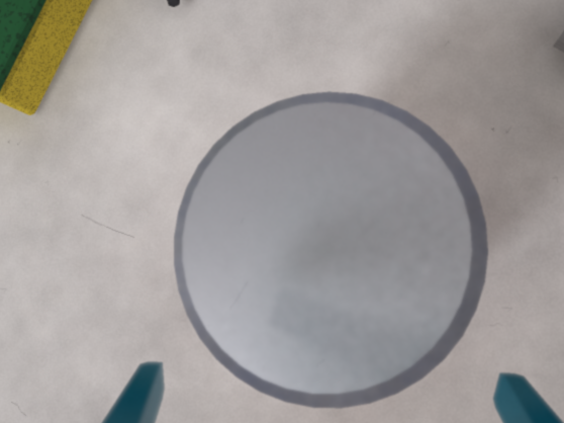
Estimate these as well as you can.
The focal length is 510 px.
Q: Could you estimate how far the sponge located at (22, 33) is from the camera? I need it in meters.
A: 0.235m
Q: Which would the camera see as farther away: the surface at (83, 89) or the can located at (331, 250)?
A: the surface at (83, 89)
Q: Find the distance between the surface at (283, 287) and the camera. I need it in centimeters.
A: 11.6cm
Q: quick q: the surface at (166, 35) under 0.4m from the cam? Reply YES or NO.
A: YES
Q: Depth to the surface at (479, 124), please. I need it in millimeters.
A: 218mm
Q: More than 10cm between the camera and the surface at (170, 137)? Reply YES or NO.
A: YES
